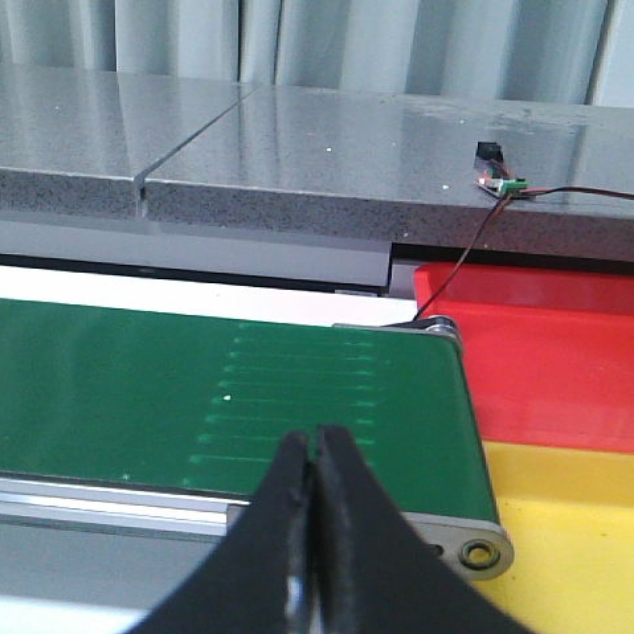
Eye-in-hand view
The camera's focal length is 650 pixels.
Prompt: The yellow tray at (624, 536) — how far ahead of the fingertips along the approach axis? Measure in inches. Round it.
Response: Around 7 inches.

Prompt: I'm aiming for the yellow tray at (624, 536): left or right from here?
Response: Right.

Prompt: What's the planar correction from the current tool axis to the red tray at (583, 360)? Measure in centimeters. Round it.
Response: Right: 21 centimeters / down: 15 centimeters.

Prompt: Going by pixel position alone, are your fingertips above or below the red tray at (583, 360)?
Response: Below.

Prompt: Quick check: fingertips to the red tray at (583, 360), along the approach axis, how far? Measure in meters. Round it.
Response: Around 0.37 meters.

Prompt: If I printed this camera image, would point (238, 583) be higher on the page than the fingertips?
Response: No.

